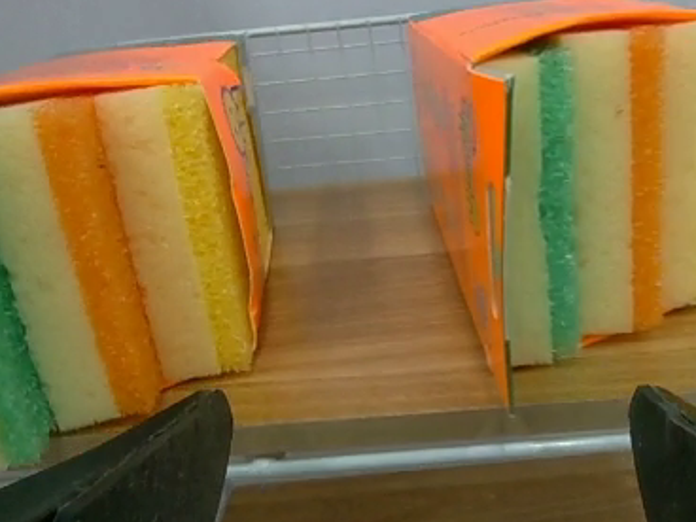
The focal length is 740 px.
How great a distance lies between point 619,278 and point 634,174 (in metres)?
0.025

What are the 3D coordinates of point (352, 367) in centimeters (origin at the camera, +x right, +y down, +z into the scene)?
(0.1, 2.7, 18.5)

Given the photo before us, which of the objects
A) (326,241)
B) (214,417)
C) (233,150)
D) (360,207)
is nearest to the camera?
(214,417)

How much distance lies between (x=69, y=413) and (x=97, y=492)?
8.0 cm

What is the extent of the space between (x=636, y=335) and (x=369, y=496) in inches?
9.23

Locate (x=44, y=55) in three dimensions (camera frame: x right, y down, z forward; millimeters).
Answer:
(-148, -100, 385)

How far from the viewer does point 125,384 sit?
0.171 m

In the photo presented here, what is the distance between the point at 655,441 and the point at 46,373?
12.6 centimetres

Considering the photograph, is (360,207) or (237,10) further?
(237,10)

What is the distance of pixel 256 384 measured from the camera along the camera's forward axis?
18.4 centimetres

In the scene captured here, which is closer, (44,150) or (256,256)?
(44,150)

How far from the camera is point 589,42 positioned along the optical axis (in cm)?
15.0

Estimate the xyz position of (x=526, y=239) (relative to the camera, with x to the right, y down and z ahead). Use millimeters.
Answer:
(39, -5, 160)

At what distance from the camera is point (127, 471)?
0.103 meters

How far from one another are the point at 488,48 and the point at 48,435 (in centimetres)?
12.7

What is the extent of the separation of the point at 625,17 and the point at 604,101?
1.9 centimetres

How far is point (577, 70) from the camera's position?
151mm

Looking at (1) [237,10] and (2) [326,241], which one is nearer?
(2) [326,241]

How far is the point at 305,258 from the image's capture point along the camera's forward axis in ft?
0.849

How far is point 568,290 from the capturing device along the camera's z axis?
168 mm

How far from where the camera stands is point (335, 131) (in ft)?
1.221

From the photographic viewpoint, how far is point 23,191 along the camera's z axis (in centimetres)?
15.2

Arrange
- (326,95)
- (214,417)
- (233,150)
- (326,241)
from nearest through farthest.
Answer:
(214,417), (233,150), (326,241), (326,95)
